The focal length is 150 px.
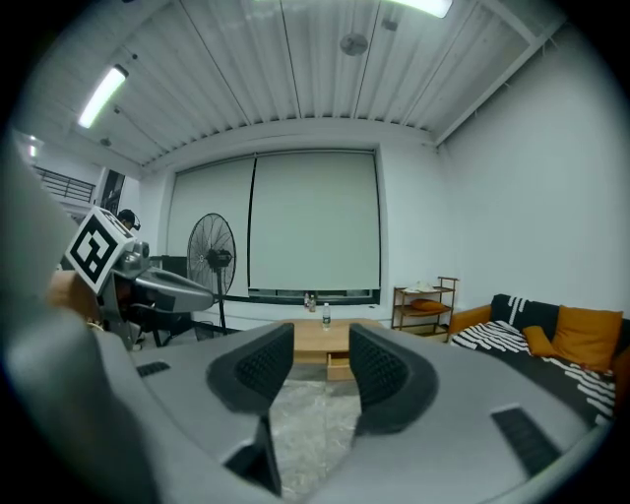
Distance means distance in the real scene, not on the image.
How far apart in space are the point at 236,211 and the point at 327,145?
1625mm

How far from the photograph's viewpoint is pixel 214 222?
3.940 ft

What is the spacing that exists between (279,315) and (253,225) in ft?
4.099

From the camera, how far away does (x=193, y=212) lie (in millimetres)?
2000

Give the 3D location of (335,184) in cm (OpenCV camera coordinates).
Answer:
(21.3, -93.0, 194.9)

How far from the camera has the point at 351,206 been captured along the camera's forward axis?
1.937m

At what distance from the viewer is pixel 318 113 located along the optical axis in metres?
1.594

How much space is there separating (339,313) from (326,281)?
1.447 feet

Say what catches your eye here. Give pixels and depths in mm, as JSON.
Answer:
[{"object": "drawer", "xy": [337, 368], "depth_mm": 766}]

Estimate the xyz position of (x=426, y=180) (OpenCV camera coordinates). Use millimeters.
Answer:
(1493, -998, 1708)

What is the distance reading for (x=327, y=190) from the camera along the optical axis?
194.9 cm

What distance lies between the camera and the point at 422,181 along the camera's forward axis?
1.709 m

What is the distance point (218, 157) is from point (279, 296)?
2.472 metres

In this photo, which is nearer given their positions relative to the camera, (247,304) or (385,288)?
(385,288)

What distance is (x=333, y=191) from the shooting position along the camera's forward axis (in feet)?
6.387

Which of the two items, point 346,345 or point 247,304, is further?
point 247,304

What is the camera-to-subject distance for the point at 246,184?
1.977 meters

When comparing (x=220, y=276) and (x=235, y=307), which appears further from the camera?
(x=235, y=307)
